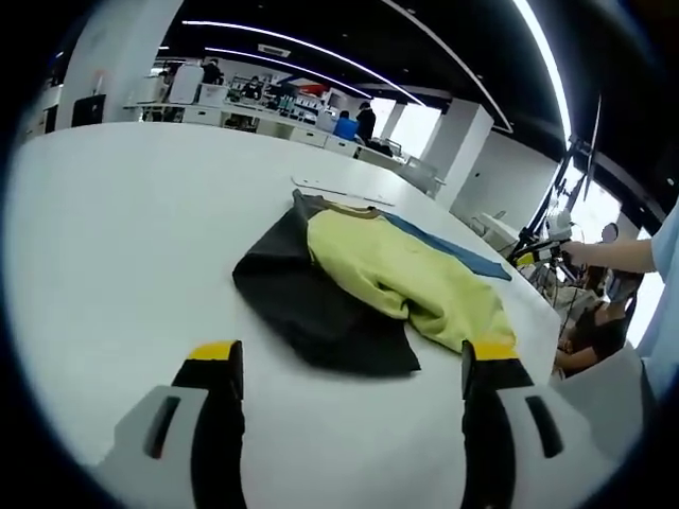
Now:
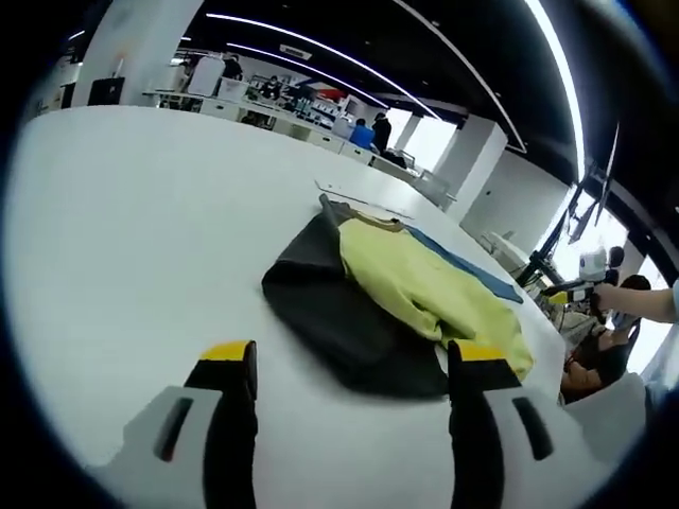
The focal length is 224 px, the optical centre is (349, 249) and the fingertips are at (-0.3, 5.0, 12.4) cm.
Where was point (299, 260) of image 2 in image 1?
[268, 252]
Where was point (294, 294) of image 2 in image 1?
[263, 283]
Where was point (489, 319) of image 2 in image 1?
[466, 297]
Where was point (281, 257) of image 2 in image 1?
[251, 250]
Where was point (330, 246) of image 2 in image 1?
[298, 237]
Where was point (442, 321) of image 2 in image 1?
[410, 301]
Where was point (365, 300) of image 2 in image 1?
[330, 285]
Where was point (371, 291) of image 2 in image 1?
[335, 275]
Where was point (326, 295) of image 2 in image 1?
[293, 282]
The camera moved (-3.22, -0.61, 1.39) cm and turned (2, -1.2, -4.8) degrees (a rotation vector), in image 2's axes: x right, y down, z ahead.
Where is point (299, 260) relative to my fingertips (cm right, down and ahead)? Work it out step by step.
Match in image 1: (268, 252)
Lens distortion: too large to triangulate
Estimated depth ≈ 20.1 cm
Right of the camera = (x − centre x) × depth / focal length = (299 − 349) × 20.1 / 224 = -4.5 cm
Down from the camera = (y − centre y) × depth / focal length = (260 − 249) × 20.1 / 224 = 1.0 cm
From the fingertips = (right, down, depth) − fingertips = (-4.5, 1.0, 20.1) − (-0.3, 5.0, 12.4) = (-4.2, -4.0, 7.7) cm
Between the fingers? no
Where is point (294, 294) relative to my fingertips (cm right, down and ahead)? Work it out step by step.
Match in image 1: (263, 283)
Lens distortion: too large to triangulate
Estimated depth ≈ 17.7 cm
Right of the camera ≈ -4.5 cm
Down from the camera ≈ 3.7 cm
From the fingertips = (right, down, depth) − fingertips = (-4.5, 3.7, 17.7) − (-0.3, 5.0, 12.4) = (-4.2, -1.3, 5.3) cm
Between the fingers? no
